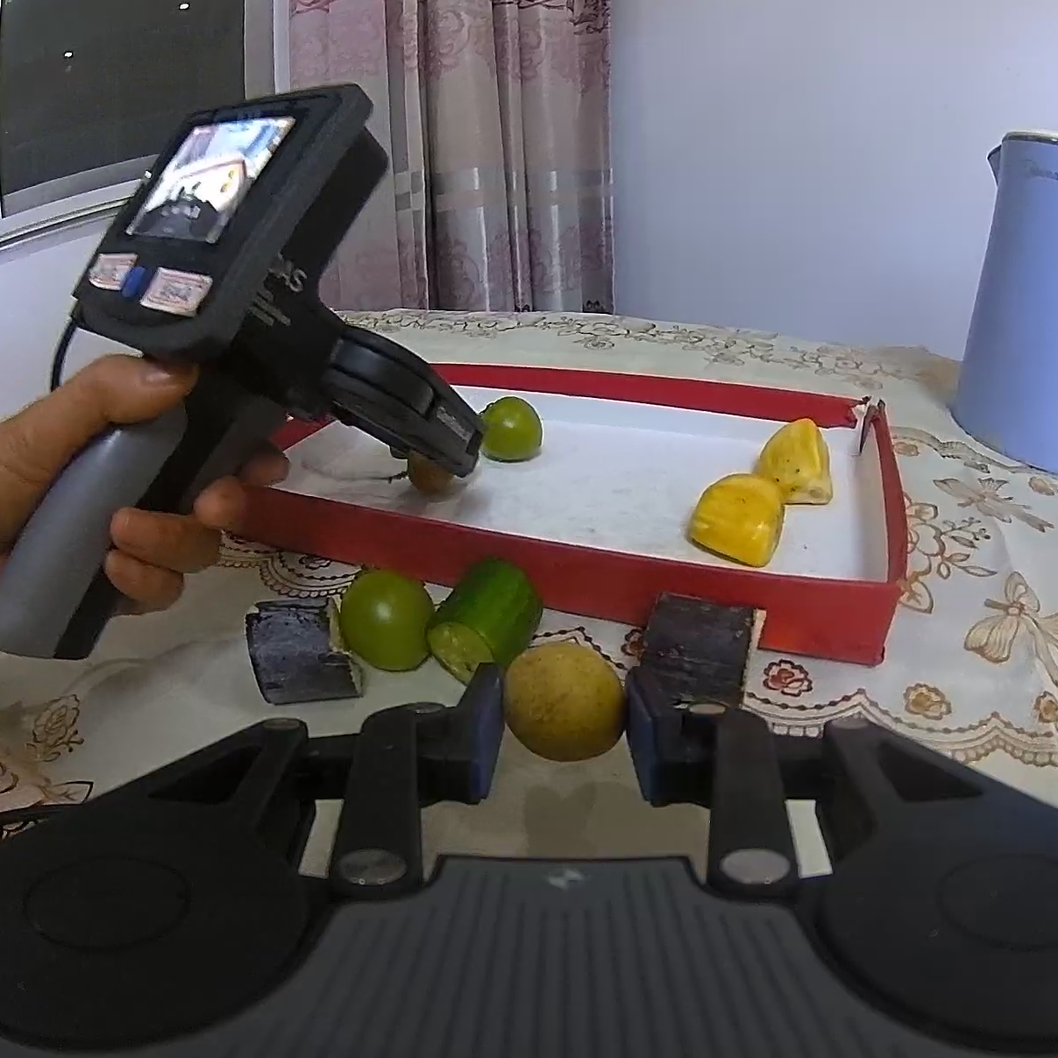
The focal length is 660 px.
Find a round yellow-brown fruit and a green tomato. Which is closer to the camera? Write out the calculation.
Round yellow-brown fruit: pixel (564, 702), depth ≈ 12.7 cm
Green tomato: pixel (385, 620), depth ≈ 21.3 cm
Compare the depths: 12.7 < 21.3
Closer: round yellow-brown fruit
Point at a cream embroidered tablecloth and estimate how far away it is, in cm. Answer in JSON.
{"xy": [1021, 631], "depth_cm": 21.8}
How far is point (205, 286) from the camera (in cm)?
13.7
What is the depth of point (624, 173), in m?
1.278
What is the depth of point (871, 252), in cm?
102.2
